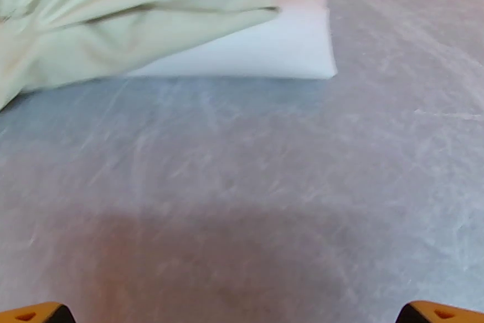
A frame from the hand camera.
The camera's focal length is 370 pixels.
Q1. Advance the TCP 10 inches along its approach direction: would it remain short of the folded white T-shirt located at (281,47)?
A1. no

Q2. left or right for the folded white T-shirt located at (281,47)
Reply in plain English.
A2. right

